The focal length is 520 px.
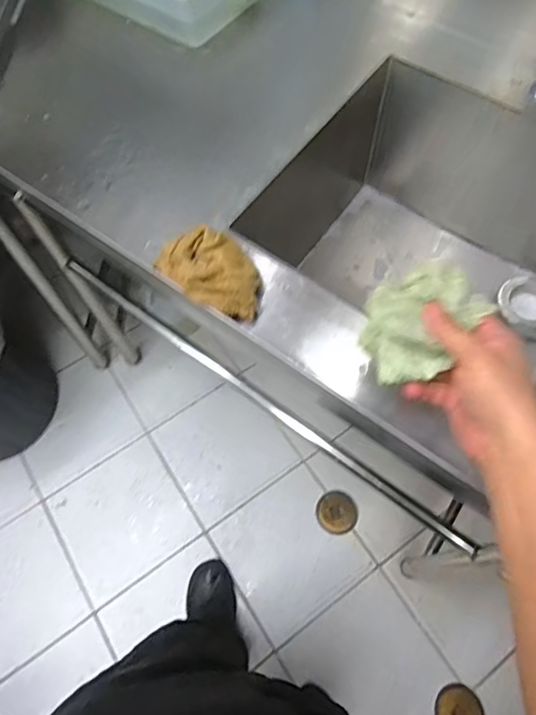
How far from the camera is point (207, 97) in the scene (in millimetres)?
729

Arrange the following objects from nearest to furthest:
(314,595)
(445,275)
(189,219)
(445,275), (189,219), (314,595)

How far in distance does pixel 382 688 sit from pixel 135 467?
2.508 feet

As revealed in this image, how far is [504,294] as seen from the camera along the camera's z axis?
0.922 meters

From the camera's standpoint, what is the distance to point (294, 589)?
4.153 feet

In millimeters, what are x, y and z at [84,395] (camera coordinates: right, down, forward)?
(-498, 100, 1426)

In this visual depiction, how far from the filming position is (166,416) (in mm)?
1426

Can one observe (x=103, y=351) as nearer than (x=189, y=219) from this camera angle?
No

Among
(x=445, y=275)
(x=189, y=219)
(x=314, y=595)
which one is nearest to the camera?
(x=445, y=275)

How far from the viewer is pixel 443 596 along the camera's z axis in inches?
48.25

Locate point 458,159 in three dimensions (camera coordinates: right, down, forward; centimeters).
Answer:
(37.6, -38.9, 98.0)

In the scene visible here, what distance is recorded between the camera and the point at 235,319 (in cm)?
58.1

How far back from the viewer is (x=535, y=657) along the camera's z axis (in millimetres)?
341

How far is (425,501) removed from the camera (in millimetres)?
1269

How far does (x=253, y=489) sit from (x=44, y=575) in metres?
0.530

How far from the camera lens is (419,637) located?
1.220 m

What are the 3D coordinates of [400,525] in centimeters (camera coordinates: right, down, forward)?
(32.1, 40.2, 128.2)

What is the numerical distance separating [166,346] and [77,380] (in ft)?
0.832

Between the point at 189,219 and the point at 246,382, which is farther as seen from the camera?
the point at 246,382

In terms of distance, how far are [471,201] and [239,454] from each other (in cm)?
83.6

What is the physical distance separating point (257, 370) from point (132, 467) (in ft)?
1.350

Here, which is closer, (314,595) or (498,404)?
(498,404)

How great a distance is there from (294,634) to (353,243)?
88.5cm
